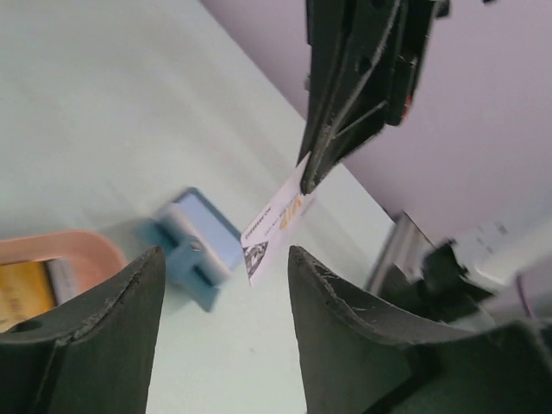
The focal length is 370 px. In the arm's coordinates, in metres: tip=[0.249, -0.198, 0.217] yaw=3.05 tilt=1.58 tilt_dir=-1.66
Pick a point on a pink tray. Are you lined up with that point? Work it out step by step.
Pink tray: at (94, 254)
Spot straight below the gripper: (78, 381)
Gap right in the image ≈ -0.016 m (measured in the arm's xy plane; from this camera angle, the point appears right of the landing spot)
Gap up in the image ≈ 0.099 m
Image right, in the arm's axes = (cos(yaw), sin(yaw)) = (cos(3.05), sin(3.05)) = (-0.996, 0.091)
Image up, in the arm's axes = (-sin(yaw), cos(yaw)) = (-0.091, -0.996)
Move = gap right × image right + gap up × image up = -0.016 × (-0.996, 0.091) + 0.099 × (-0.091, -0.996) = (0.007, -0.100) m
Goal = tip + move = (0.249, -0.198) + (0.007, -0.100) = (0.256, -0.298) m
Distance to move = √(0.007² + (-0.100)²) = 0.100 m
Lined up (within 0.02 m)? 0.100 ≥ 0.02, so no
